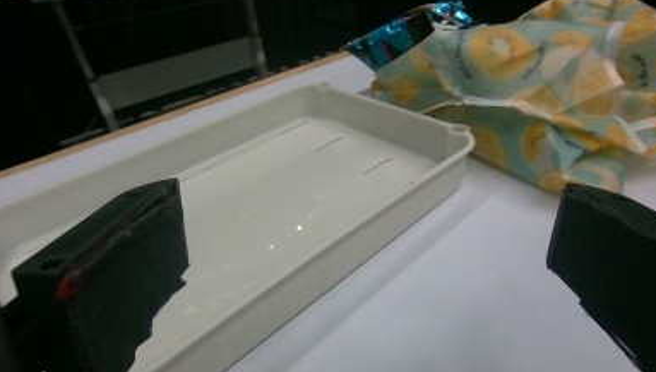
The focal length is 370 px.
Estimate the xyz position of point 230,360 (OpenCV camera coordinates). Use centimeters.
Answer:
(-4.9, 8.8, 18.8)

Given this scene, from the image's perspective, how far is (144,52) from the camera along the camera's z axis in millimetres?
1633

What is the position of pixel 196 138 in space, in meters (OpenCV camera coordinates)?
(-0.120, -0.044, 0.339)

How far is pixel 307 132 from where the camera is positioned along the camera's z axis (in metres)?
0.386

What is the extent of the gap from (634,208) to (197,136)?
32.4cm

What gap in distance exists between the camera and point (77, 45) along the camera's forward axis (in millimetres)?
1398

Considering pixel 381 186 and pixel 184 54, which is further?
pixel 184 54

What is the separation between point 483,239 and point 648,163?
172mm

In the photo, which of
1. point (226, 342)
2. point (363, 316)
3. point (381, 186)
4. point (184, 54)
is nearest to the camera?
point (226, 342)

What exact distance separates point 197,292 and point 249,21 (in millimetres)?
1799

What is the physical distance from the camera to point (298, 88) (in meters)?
0.396

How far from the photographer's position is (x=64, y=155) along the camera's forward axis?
0.425 metres

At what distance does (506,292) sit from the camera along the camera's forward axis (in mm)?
211

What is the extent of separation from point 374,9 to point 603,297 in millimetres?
1497

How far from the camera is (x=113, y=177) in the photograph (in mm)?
304

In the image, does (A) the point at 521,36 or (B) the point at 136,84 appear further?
(B) the point at 136,84

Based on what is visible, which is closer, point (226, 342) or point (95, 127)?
point (226, 342)

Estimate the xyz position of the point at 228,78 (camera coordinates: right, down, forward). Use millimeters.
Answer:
(-506, -551, 1895)

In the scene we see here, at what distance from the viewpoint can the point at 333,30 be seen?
188.2cm

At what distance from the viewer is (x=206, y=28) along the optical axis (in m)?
1.754

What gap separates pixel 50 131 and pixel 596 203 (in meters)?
1.974

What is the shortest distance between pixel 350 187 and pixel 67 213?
223mm

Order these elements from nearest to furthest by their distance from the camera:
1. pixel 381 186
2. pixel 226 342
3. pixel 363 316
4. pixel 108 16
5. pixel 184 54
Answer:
pixel 226 342 < pixel 363 316 < pixel 381 186 < pixel 108 16 < pixel 184 54
